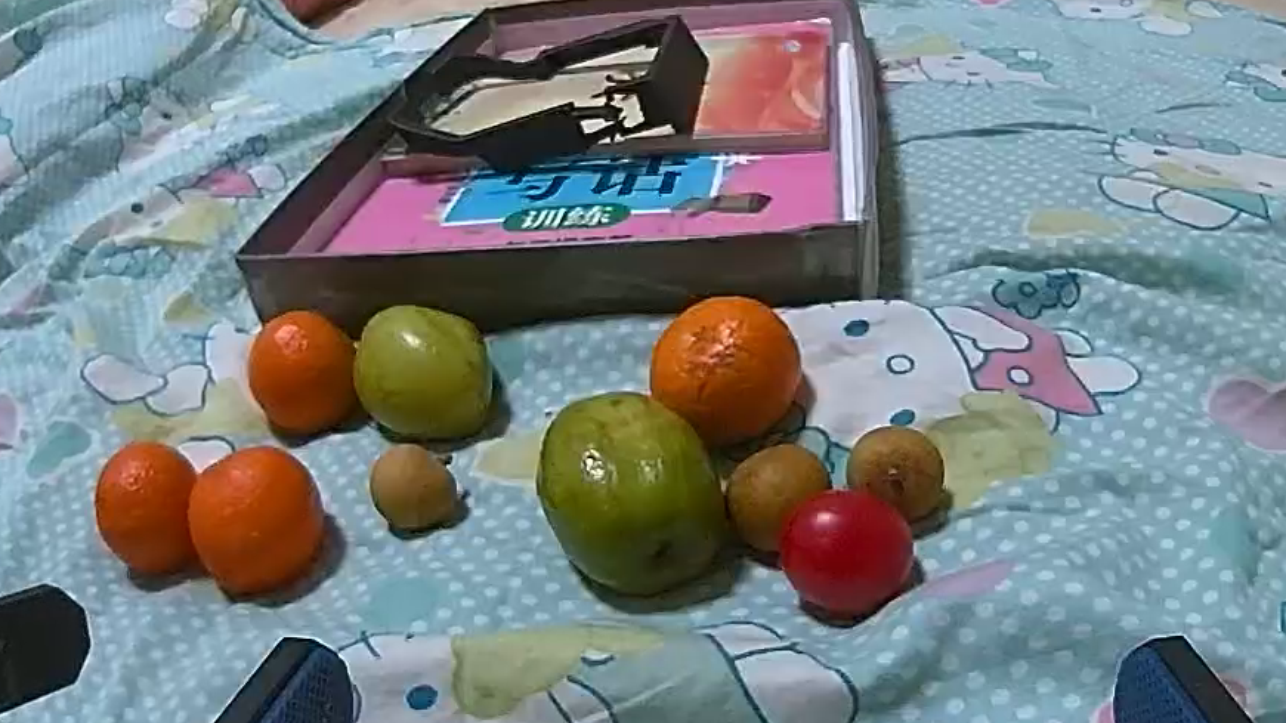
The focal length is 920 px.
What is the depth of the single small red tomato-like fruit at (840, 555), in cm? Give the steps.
True size: about 3.2 cm
Opposite edges: (776, 554), (917, 558)
Size in the image = sqrt((917 - 776)^2 + (558 - 554)^2) = 141 px
Distance = focal length * true size / size in the image = 920 * 3.2 / 141 = 20.9 cm
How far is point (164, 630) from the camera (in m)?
0.20
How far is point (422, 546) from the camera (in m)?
0.23
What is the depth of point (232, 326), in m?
0.30
